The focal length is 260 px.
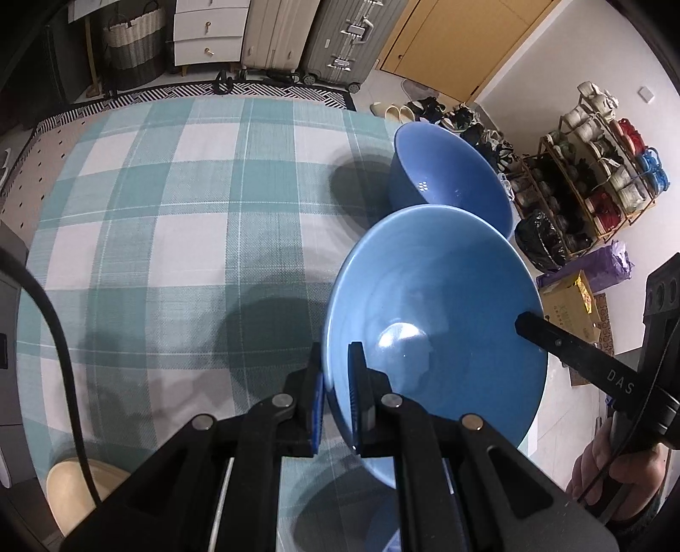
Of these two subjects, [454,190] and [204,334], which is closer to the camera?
[204,334]

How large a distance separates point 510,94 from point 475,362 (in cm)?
224.4

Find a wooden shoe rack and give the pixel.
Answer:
[595,187]

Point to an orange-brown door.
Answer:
[446, 38]

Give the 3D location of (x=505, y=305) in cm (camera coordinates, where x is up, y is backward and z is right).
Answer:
(-1.8, -16.9, 12.8)

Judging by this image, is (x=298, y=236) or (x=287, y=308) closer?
(x=287, y=308)

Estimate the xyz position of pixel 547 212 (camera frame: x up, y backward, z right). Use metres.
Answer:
(0.384, -1.053, 1.153)

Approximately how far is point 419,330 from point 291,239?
14.5 centimetres

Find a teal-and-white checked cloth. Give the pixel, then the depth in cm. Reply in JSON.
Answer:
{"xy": [169, 204], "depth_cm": 21.9}

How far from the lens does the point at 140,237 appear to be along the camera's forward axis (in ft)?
0.652

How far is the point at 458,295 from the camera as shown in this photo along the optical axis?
18.8cm

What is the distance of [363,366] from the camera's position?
0.098 metres

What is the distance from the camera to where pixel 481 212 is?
29.0 centimetres

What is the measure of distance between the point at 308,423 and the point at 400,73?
2.102 metres

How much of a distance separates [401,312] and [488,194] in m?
0.218

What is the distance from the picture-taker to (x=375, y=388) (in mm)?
86

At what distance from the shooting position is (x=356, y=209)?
286 millimetres

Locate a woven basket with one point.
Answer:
(134, 40)

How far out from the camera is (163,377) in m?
0.171

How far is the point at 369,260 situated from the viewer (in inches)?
5.59

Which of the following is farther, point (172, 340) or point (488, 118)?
point (488, 118)
